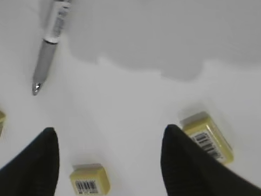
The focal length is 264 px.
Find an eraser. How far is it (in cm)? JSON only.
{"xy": [89, 179], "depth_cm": 23.1}
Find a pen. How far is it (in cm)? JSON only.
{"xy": [51, 41], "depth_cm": 21.4}
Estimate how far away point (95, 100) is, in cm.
21.6
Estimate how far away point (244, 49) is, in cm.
16.5
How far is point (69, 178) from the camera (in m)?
0.239
